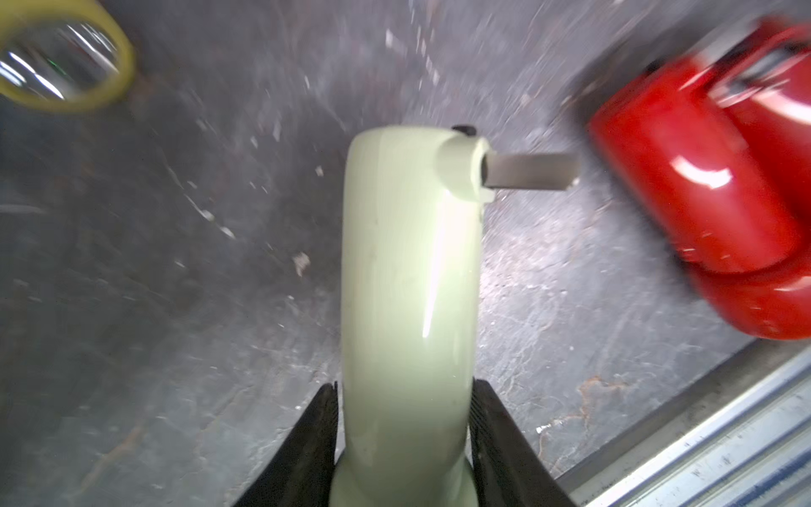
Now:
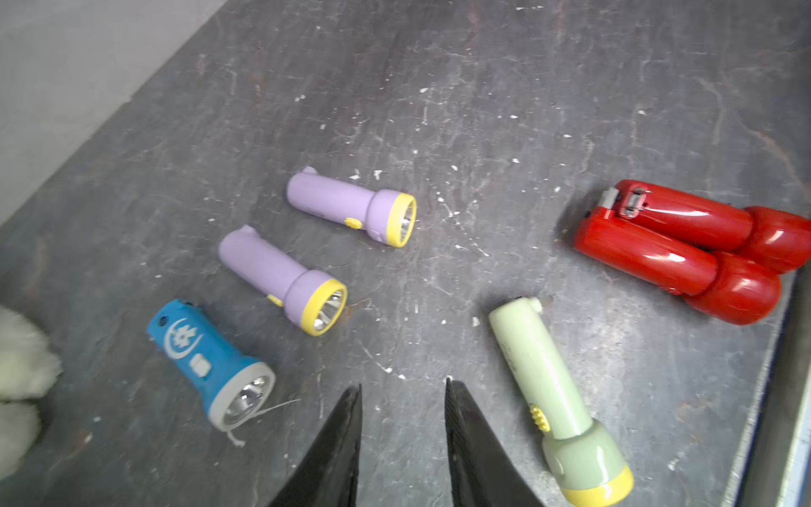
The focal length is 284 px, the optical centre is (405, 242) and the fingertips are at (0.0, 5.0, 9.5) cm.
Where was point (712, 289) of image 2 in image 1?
[753, 277]
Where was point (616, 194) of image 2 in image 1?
[738, 41]
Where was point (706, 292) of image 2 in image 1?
[738, 277]
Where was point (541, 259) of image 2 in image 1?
[524, 124]
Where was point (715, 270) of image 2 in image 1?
[784, 254]
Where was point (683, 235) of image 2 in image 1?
[786, 177]
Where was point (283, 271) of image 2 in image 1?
out of view
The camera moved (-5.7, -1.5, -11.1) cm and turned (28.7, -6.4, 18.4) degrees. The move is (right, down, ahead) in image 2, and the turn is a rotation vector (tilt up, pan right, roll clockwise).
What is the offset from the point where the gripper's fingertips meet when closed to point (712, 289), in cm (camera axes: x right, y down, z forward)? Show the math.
Same point in image 1: (753, 277)
Lens distortion: small
With the camera's turn undone = (753, 277) rotated by (-28.7, 6.4, -18.4) degrees = (906, 298)
Disparity in x = 906 - 712 = 194 px
Pixels from centre = 906 - 405 = 501 px
Depth = (focal length × move right - pixels from centre × move ahead) / disparity = (284 × (-5.7) - 501 × (-11.1)) / 194 = (-1618.8 - (-5561.1)) / 194 = 3942.3 / 194 = 20.3 cm
Right of the camera ≈ 22.0 cm
Down from the camera ≈ 3.2 cm
Offset = (right, down, depth) - fingertips = (22.0, 3.2, 20.3) - (0.0, 5.0, 9.5) = (22.0, -1.8, 10.8) cm
Is that point where the fingertips would close? no
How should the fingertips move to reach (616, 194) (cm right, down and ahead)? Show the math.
Same point in image 1: (738, 41)
Lens distortion: small
With the camera's turn undone = (738, 41) rotated by (-28.7, 6.4, -18.4) degrees = (667, 118)
Disparity in y = 118 - 194 = -76 px
Pixels from centre = 118 - 242 = -124 px
Depth = (focal length × move down - pixels from centre × move ahead) / disparity = (284 × (-1.5) - (-124) × (-11.1)) / (-76) = (-426 - 1376.4) / (-76) = -1802.4 / (-76) = 23.7 cm
Right of the camera ≈ 17.6 cm
Down from the camera ≈ -3.7 cm
Offset = (right, down, depth) - fingertips = (17.6, -3.7, 23.7) - (0.0, 5.0, 9.5) = (17.6, -8.7, 14.2) cm
Is that point where the fingertips would close? no
